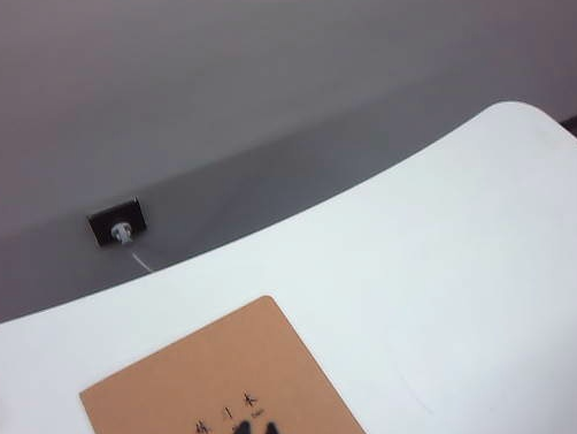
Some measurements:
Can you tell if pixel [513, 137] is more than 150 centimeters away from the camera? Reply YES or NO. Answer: NO
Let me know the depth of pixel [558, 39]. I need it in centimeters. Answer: 123.2
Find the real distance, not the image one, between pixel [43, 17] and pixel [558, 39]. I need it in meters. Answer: 1.113
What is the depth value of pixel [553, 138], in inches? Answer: 25.9
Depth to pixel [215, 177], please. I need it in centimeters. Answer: 100.9
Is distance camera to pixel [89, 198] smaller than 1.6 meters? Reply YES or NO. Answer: YES
